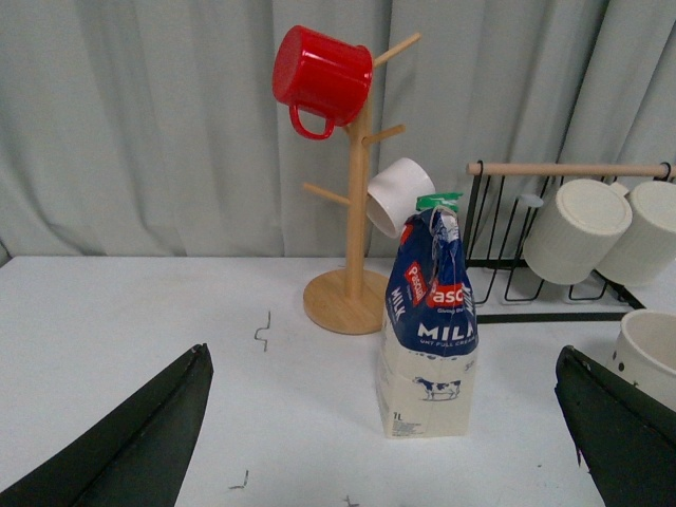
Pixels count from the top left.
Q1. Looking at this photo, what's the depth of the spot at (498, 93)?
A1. 50.1 cm

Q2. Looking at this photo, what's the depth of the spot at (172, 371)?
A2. 8.6 cm

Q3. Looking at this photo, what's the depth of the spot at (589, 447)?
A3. 8.8 cm

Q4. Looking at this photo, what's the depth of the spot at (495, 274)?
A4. 57.9 cm

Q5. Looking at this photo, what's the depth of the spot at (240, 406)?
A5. 40.2 cm

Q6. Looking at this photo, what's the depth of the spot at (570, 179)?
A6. 50.1 cm

